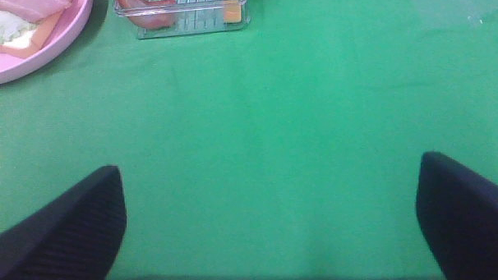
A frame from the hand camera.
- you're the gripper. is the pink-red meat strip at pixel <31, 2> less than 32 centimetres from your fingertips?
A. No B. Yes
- A
